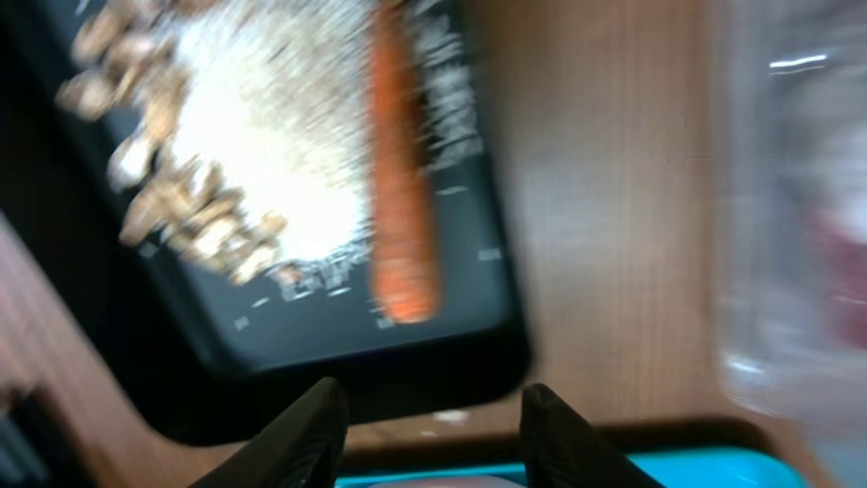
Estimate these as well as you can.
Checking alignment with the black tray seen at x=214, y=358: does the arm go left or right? left
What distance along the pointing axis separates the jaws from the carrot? 0.085 m
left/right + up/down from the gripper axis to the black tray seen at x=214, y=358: left by 0.119 m, then down by 0.086 m
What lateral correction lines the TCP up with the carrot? left by 0.012 m
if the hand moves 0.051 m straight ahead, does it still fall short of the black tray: yes
